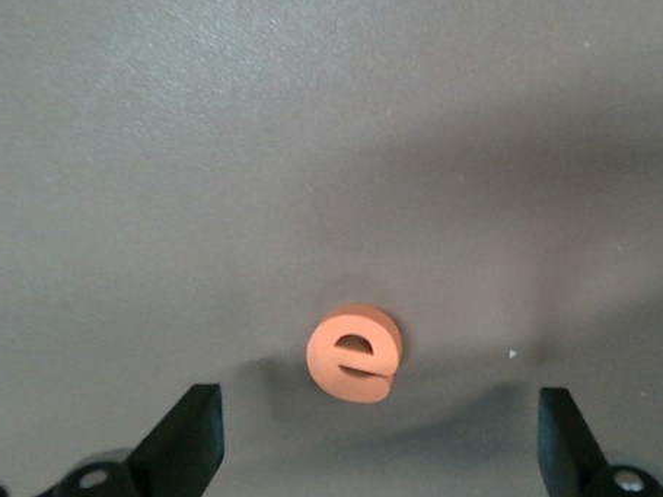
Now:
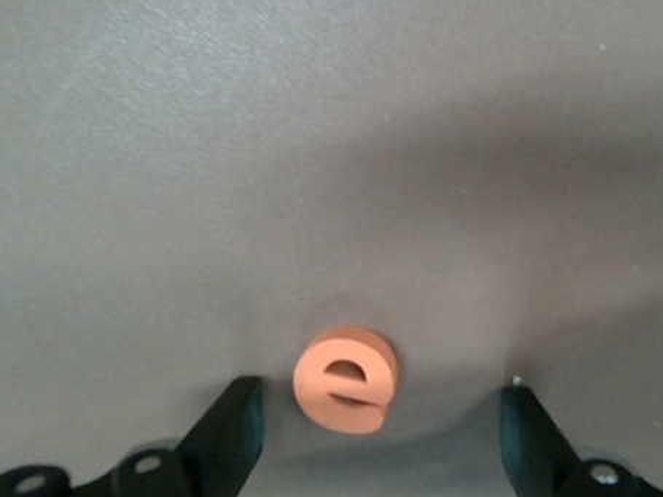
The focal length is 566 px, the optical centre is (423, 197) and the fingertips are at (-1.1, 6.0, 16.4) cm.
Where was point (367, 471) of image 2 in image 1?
[377, 437]
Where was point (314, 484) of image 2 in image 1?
[325, 450]
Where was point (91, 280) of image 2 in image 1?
[121, 263]
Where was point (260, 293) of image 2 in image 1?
[275, 274]
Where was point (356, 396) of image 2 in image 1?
[364, 368]
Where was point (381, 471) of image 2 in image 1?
[388, 438]
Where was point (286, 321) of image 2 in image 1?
[299, 299]
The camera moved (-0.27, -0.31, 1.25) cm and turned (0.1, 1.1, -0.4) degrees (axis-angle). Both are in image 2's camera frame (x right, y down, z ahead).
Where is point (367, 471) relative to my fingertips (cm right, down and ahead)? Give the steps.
Same point in image 1: (377, 437)
Lens distortion: small
With the camera's turn undone = (377, 437) rotated by (-0.1, -1.1, 0.4) degrees = (364, 438)
Parallax in y = 438 − 471 = -33 px
Pixels from centre = 438 − 197 = 241 px
Depth = (focal length × move down − pixels from centre × move ahead) ÷ parallax = (566 × (-0.31) − 241 × 1.25) ÷ (-33) = (-175.46 − 301.25) ÷ (-33) = -476.71 ÷ (-33) = 14.4 cm
Right of the camera = (x − centre x) × depth ÷ focal length = (367 − 423) × 14.4 ÷ 566 = -1.4 cm
Down from the camera = (y − centre y) × depth ÷ focal length = (471 − 197) × 14.4 ÷ 566 = 7.0 cm
Offset = (right, down, depth) − fingertips = (-1.4, 7.0, 14.4) − (-1.1, 6.0, 16.4) = (-0.3, 1.0, -2.0) cm
Would closing now pinch that exact spot? yes
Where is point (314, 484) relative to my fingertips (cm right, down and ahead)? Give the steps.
Same point in image 1: (325, 450)
Lens distortion: small
With the camera's turn undone = (325, 450) rotated by (-0.1, -1.1, 0.4) degrees = (312, 451)
Parallax in y = 451 − 484 = -33 px
Pixels from centre = 451 − 197 = 254 px
Depth = (focal length × move down − pixels from centre × move ahead) ÷ parallax = (566 × (-0.31) − 254 × 1.25) ÷ (-33) = (-175.46 − 317.5) ÷ (-33) = -492.96 ÷ (-33) = 14.9 cm
Right of the camera = (x − centre x) × depth ÷ focal length = (314 − 423) × 14.9 ÷ 566 = -2.9 cm
Down from the camera = (y − centre y) × depth ÷ focal length = (484 − 197) × 14.9 ÷ 566 = 7.6 cm
Offset = (right, down, depth) − fingertips = (-2.9, 7.6, 14.9) − (-1.1, 6.0, 16.4) = (-1.8, 1.6, -1.5) cm
Would closing now pinch that exact spot? maybe
